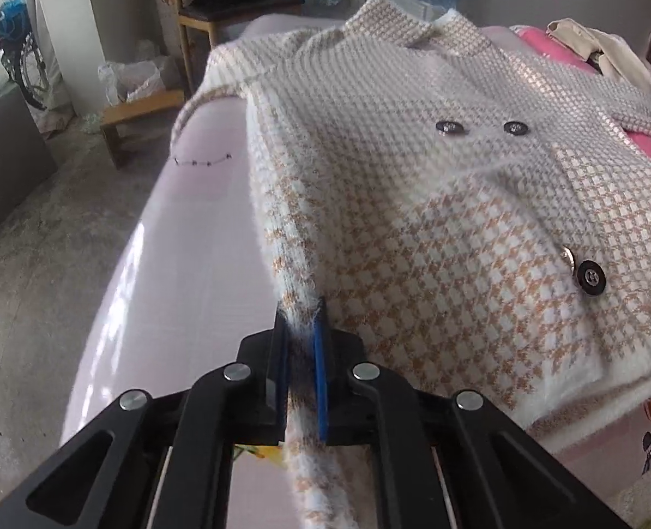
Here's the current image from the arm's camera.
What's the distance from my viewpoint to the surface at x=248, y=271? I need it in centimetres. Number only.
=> 20.1
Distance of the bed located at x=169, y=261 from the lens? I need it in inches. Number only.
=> 7.9
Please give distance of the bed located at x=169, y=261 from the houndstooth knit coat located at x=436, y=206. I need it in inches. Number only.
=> 6.9
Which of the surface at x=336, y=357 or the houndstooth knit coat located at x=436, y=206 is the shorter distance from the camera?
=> surface at x=336, y=357
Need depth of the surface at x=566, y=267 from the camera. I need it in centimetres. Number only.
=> 15.7
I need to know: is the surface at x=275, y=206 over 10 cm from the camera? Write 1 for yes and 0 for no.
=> 1
